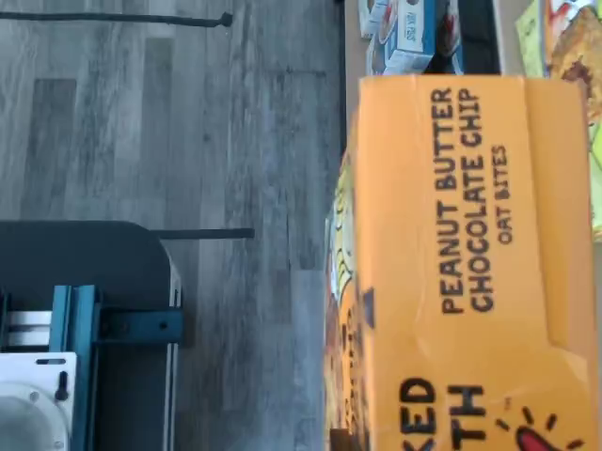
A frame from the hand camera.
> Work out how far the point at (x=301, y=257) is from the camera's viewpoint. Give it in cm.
105.6 cm
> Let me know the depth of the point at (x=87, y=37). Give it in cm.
116.2 cm
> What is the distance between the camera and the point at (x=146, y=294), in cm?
69.3 cm
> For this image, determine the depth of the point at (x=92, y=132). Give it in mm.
1101 mm
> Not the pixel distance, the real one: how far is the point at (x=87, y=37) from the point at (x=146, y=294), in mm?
713 mm
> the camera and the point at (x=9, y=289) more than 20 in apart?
Yes
